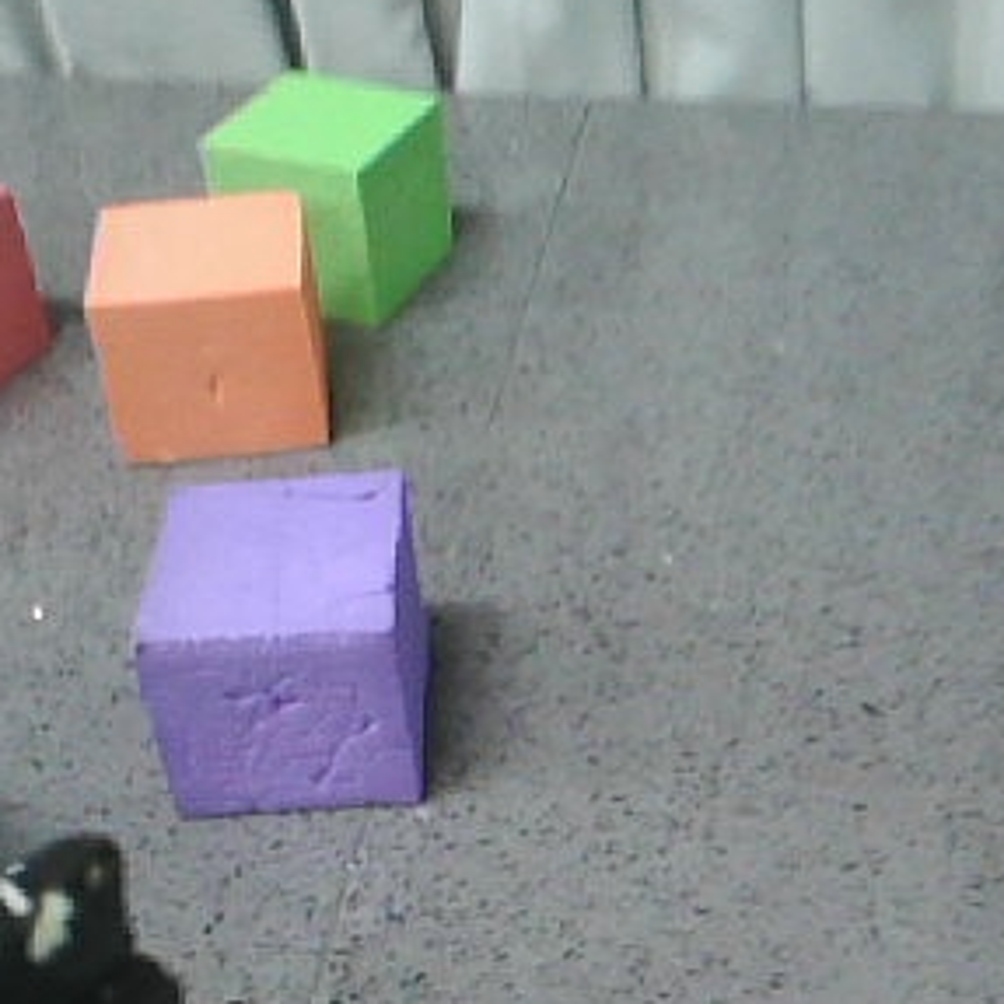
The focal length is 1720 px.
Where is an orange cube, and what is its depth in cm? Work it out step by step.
Location: (204, 323)
Edge pixels: (194, 201), (217, 456)
Span in the image = sqrt((217 - 194)^2 + (456 - 201)^2) = 256 px
True span ≈ 7.9 cm
Distance = focal length * true span / span in the image = 1720 * 7.9 / 256 = 53.1 cm
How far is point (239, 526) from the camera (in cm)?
41.8
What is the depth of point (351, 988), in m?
0.39
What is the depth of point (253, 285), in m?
0.51
